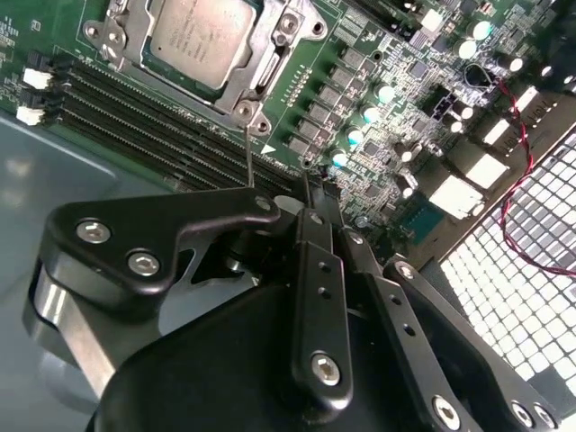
Distance of the cpu cover located at [262, 78] relative to the surface at [88, 230]?

0.129 meters

Less than 0.084 meters from the camera: is that where the thin metal locking lever located at [249, 151] is?

nope

Given the surface at [229, 34] and the surface at [88, 230], return the one closer to the camera.

the surface at [88, 230]

Of the surface at [49, 273] and the cpu cover located at [262, 78], which sits deeper in the scene?

the cpu cover located at [262, 78]

From the surface at [215, 279], how far is the thin metal locking lever located at [249, 151]?

0.107 meters

Say which is more distant from the camera: the surface at [337, 89] or the surface at [215, 279].

the surface at [337, 89]

How far off is the surface at [248, 202] from the surface at [49, 273]?

0.056 meters

